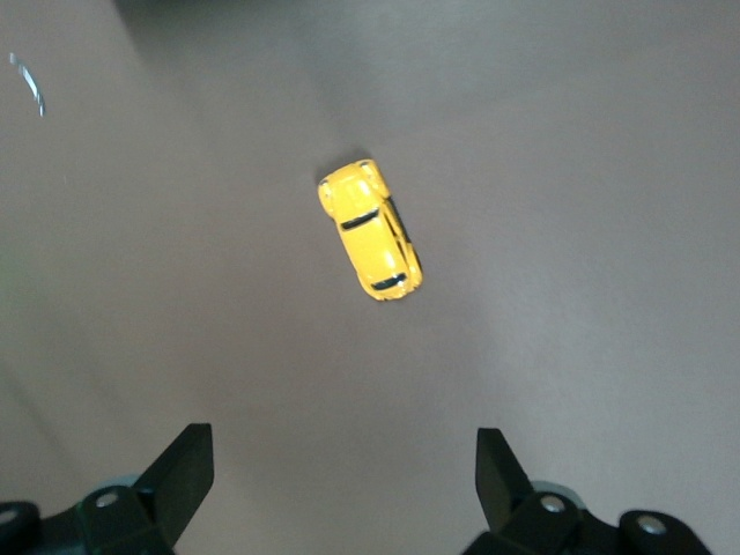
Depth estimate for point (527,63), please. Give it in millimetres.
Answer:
302
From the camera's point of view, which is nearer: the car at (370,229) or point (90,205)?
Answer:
car at (370,229)
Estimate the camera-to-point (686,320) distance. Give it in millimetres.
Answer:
347
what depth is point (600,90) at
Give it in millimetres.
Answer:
303
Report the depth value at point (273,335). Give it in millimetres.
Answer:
385
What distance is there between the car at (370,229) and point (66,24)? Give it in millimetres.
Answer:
266
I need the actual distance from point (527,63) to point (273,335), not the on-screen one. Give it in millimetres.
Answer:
285
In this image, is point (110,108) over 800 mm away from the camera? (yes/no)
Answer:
No.
